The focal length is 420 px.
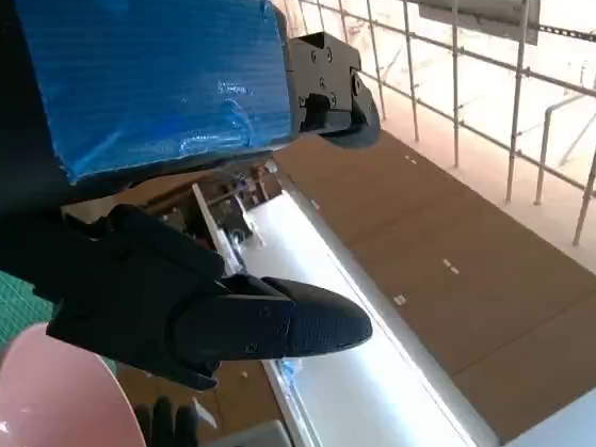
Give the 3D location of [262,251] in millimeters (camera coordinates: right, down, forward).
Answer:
(-264, 207, 3146)

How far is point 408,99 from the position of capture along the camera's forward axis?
152.62 inches

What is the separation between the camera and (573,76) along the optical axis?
245.5cm

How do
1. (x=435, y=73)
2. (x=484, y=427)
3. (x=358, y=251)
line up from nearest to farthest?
(x=484, y=427), (x=358, y=251), (x=435, y=73)

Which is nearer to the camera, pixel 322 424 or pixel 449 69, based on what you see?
pixel 322 424

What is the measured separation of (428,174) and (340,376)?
1449mm

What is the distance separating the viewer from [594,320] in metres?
1.801

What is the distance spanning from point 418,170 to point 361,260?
34.59 inches

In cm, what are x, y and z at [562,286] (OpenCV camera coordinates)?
(124.6, 29.7, 196.1)

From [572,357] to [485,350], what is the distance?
32.7 cm

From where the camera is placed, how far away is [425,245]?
7.785 ft

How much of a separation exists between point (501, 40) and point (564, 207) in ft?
3.933

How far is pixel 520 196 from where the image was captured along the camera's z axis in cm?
307.1

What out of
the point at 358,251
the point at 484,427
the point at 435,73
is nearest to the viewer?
the point at 484,427

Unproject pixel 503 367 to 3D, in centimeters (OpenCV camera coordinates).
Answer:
(87.1, 61.0, 176.7)

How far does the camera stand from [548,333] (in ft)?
5.950

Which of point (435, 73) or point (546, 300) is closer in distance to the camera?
point (546, 300)

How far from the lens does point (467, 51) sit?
3.035 metres

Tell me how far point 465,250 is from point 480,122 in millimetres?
1427

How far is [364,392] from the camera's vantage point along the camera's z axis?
6.985 feet

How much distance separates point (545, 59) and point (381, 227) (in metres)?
1.466

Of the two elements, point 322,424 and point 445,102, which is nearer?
point 322,424

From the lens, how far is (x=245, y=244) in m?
3.229
